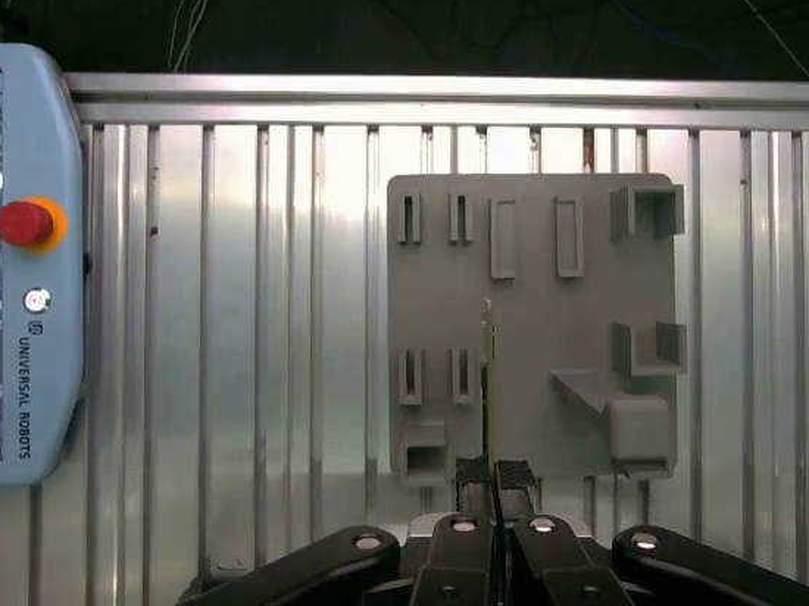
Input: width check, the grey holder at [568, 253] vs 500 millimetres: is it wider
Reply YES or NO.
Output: NO
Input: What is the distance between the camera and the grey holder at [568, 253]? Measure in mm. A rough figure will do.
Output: About 412 millimetres.
